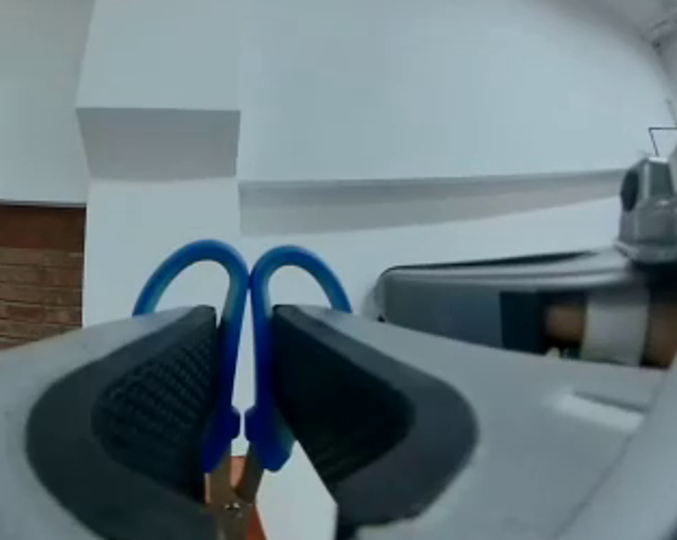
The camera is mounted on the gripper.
What distance is the scissors at pixel x=241, y=290 from the camera at (millimetres)?
114
From the camera, how far is the spot at x=539, y=225 (millimetres)?
1629
what's the real distance the scissors at pixel x=241, y=290 to the spot at x=57, y=98
Measure in millimetres.
1034
Compute the depth of the spot at x=483, y=78 in camera coordinates. Measure in millimetres.
1306
The spot at x=254, y=189: more than 2000 millimeters from the lens or not?
No
Tell me the distance between the camera and the spot at x=100, y=243. Measure in millimetres.
677
Which is at less depth: the spot at x=524, y=57 or the spot at x=57, y=98?
spot at x=57, y=98
Please tell me the depth of the spot at x=323, y=46 as seen from the camera. Measure in millimetres.
958
